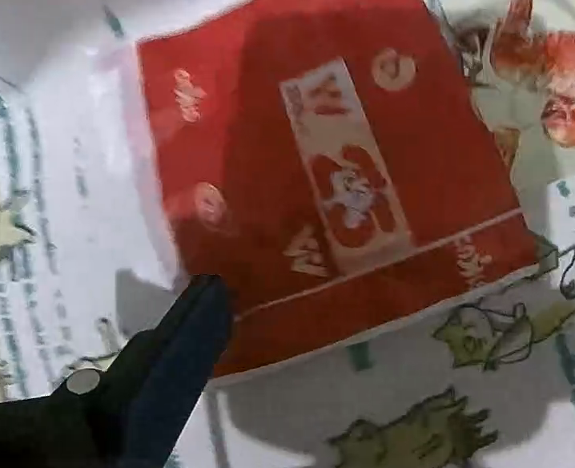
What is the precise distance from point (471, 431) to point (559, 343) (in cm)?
3.6

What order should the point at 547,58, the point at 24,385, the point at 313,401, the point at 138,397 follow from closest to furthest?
1. the point at 138,397
2. the point at 547,58
3. the point at 313,401
4. the point at 24,385

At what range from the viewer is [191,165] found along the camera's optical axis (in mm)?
145

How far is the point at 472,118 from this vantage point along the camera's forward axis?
12.4 centimetres

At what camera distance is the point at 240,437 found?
0.470 ft

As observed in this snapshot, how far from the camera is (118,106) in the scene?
0.512ft

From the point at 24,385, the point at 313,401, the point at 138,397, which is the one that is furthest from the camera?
the point at 24,385

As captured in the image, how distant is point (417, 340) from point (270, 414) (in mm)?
49

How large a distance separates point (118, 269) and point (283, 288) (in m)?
0.059

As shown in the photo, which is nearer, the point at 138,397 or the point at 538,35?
the point at 138,397

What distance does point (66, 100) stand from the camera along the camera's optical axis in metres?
0.163

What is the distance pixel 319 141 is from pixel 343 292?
0.042m

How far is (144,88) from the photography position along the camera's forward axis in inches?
6.06

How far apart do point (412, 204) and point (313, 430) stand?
7.2 cm

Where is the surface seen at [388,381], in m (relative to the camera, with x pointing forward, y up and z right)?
(0.134, -0.042, 0.026)

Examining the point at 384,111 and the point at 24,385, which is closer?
the point at 384,111

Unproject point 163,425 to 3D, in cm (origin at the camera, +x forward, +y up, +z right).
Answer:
(8.9, -3.7, -2.6)

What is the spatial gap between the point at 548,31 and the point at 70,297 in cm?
17.5

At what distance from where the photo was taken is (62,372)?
0.525 ft

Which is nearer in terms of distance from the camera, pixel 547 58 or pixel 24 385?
pixel 547 58

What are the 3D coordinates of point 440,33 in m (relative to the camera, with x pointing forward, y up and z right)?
(0.131, 0.059, 0.044)

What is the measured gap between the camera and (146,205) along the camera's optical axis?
153 millimetres

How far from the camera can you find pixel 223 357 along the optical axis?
0.137 metres
